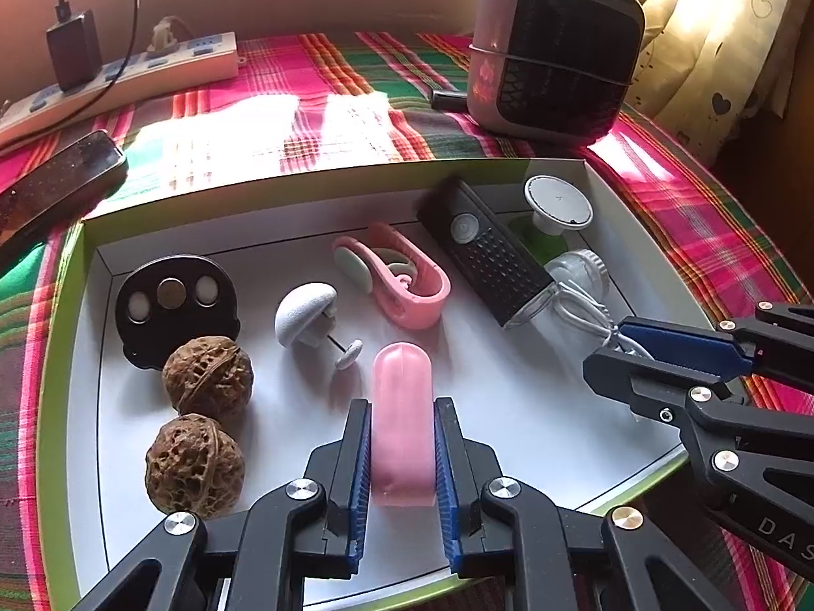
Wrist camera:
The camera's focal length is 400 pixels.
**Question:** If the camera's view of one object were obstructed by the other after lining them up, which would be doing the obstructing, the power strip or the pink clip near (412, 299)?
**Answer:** The pink clip.

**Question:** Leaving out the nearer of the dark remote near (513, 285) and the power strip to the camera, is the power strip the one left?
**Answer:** Yes.

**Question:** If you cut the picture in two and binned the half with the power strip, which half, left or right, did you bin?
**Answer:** Left.

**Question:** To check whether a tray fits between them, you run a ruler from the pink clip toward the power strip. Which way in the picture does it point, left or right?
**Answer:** Left.

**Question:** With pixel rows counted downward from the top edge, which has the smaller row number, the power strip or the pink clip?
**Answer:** The power strip.

